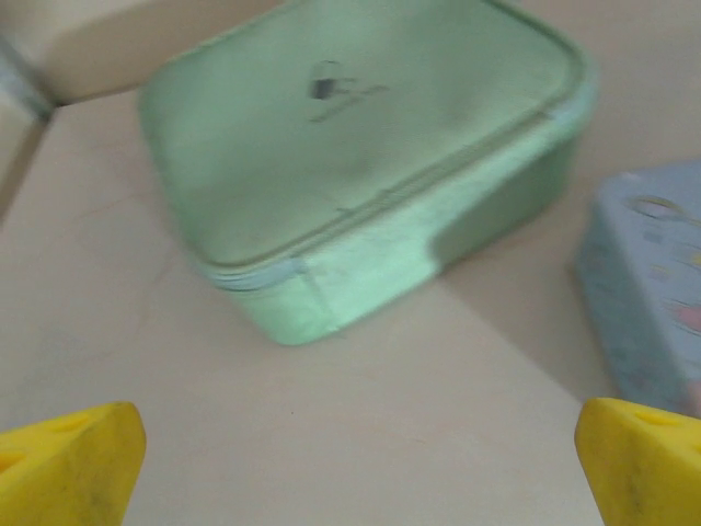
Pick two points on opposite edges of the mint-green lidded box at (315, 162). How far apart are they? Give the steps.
True size: about 24.6 cm
Endpoints: (181, 234), (558, 33)
Size in pixels = sqrt((558 - 181)^2 + (234 - 33)^2) = 427 px
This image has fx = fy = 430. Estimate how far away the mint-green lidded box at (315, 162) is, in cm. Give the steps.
Distance = focal length * true size / size in pixels = 430 * 24.6 / 427 = 24.8 cm
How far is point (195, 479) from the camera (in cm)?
25.4
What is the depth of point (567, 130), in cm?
24.4
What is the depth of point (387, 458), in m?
0.24
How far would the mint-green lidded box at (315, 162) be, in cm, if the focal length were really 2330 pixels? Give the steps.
Distance = focal length * true size / size in pixels = 2330 * 24.6 / 427 = 134.2 cm
